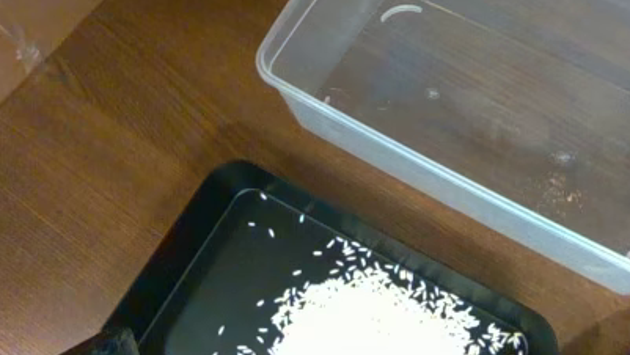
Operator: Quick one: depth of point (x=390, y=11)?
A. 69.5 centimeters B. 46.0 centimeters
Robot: B
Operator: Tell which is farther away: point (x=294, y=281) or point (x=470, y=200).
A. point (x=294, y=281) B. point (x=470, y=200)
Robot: A
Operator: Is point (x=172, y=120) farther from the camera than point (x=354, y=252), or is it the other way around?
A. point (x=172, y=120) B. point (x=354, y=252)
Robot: A
